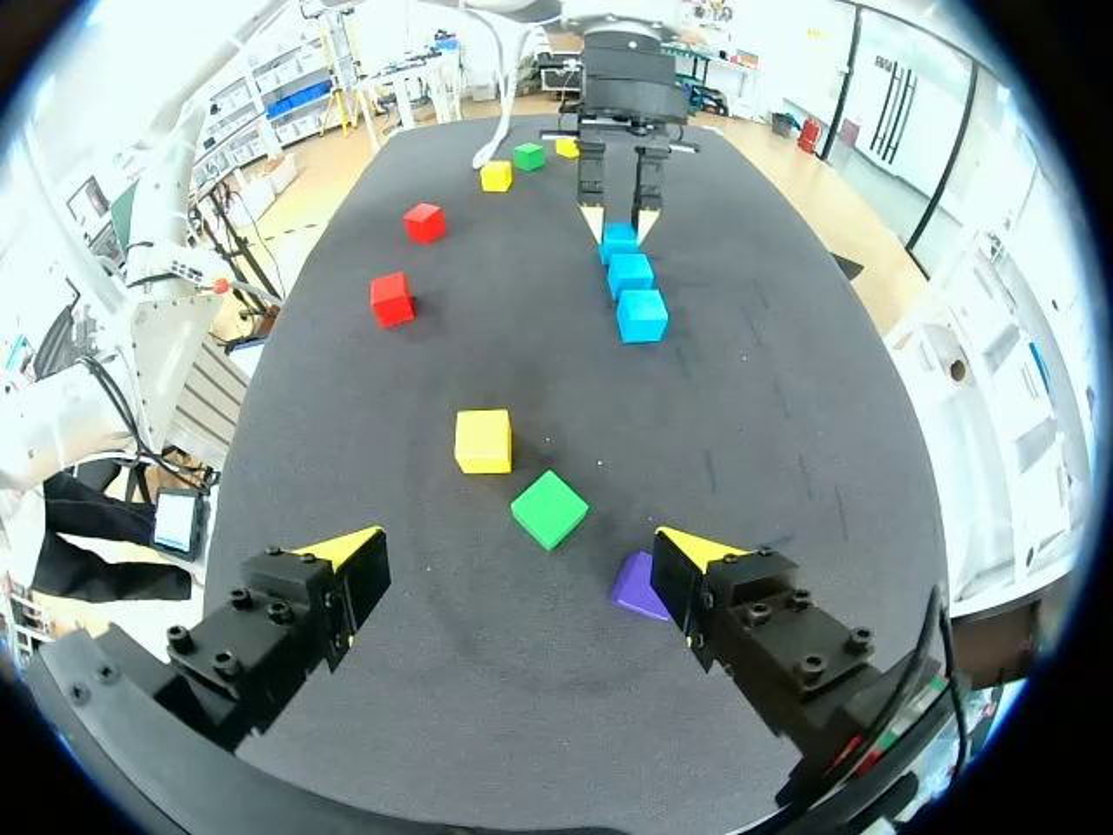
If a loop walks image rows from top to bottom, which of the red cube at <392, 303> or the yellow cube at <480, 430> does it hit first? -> the red cube
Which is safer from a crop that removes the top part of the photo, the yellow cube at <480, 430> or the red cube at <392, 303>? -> the yellow cube
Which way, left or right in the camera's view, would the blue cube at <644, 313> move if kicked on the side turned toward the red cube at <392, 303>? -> right
